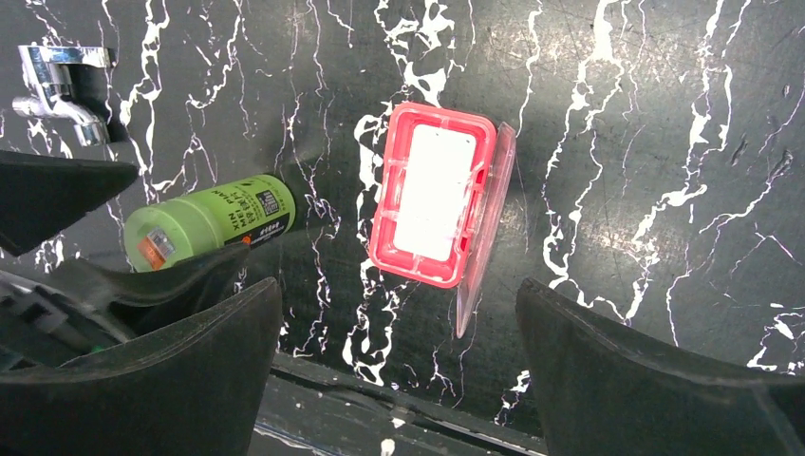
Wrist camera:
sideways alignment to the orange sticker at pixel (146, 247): Left by 0.14m.
